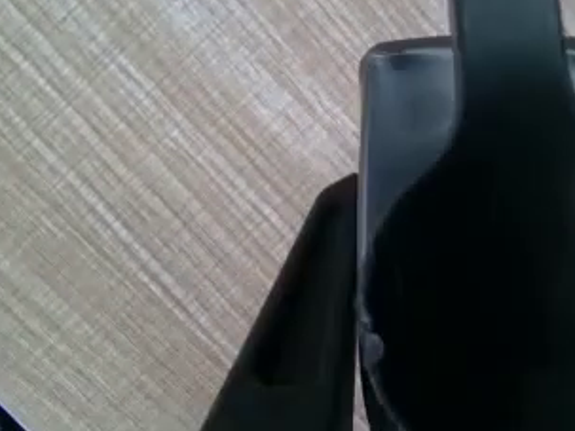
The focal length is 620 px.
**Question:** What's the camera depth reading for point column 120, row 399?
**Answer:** I'd say 0.211 m.

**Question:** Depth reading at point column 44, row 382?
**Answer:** It's about 0.212 m away.

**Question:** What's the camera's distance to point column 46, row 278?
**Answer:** Its depth is about 0.213 m.

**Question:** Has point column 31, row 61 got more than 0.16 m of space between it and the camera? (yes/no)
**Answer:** yes

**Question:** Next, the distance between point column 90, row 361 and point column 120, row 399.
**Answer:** 0.016 m or so.

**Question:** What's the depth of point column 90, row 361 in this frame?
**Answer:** Around 0.213 m.

